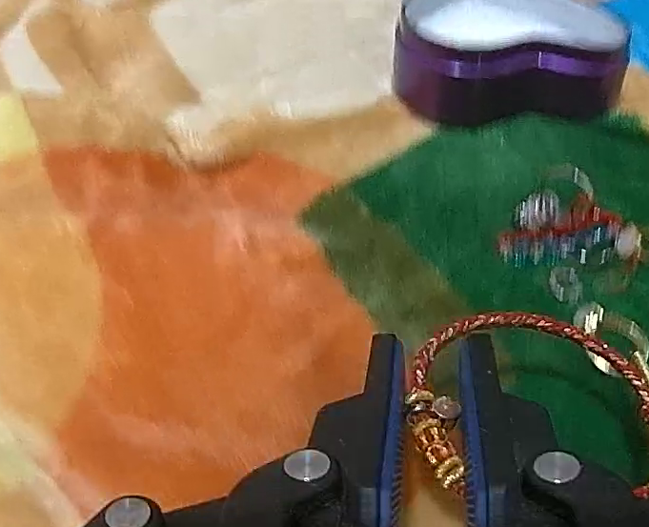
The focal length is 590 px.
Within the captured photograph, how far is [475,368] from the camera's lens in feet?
0.349

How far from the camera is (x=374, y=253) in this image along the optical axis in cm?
18.1

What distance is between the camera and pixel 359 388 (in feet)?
0.463

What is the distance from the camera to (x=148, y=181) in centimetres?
18.9

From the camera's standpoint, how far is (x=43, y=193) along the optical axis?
165 millimetres

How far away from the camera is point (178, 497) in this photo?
117 mm

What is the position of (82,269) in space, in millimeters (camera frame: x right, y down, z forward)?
(-62, 3, 142)

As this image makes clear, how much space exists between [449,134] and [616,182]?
6.8 centimetres

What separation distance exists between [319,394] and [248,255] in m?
0.042

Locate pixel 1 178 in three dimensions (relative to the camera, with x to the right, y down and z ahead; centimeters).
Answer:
(-10.5, -2.4, 16.7)

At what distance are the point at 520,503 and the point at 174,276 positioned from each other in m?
0.100

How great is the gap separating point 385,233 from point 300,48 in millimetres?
123

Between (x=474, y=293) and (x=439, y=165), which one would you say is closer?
(x=474, y=293)

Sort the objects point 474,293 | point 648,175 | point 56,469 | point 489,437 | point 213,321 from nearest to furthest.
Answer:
point 489,437
point 56,469
point 213,321
point 474,293
point 648,175

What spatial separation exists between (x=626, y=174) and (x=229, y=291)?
15.6cm

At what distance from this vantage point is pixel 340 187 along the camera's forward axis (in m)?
0.204

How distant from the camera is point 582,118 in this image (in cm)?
21.9

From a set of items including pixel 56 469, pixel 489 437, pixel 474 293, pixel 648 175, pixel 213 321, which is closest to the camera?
pixel 489 437

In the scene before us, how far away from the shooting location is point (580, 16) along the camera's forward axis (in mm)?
233

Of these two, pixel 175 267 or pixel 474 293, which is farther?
pixel 474 293

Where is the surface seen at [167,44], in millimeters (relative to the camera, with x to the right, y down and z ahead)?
(-78, -101, 260)

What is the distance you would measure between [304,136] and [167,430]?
0.429 ft
